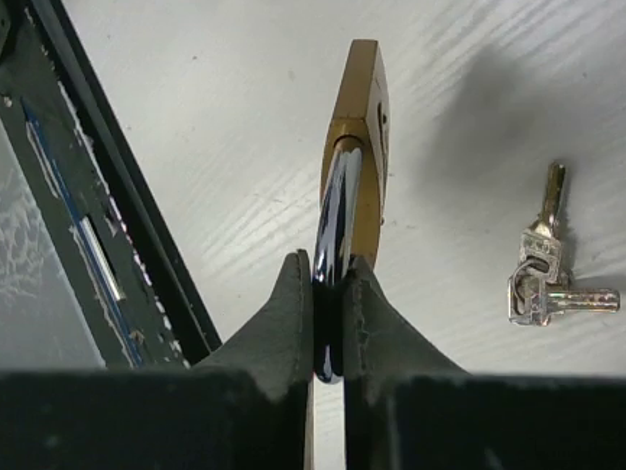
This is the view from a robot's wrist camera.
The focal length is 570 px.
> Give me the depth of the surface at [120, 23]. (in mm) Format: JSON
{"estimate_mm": 350}
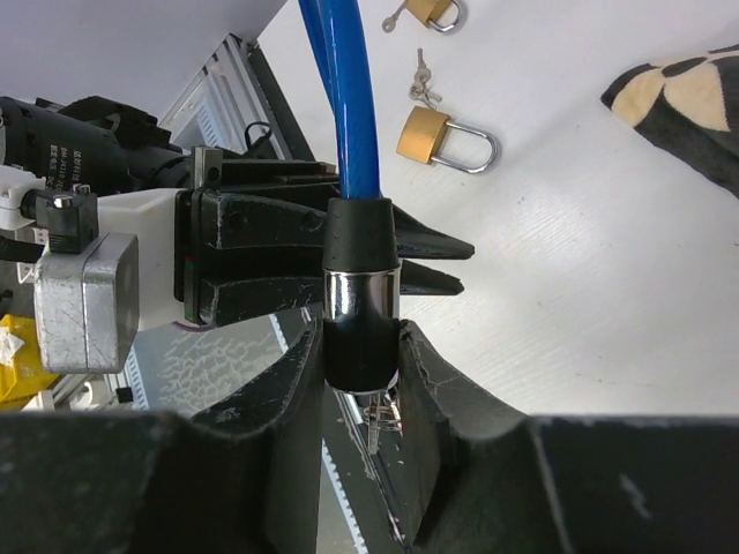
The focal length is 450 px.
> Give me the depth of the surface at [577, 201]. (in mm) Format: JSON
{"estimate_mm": 418}
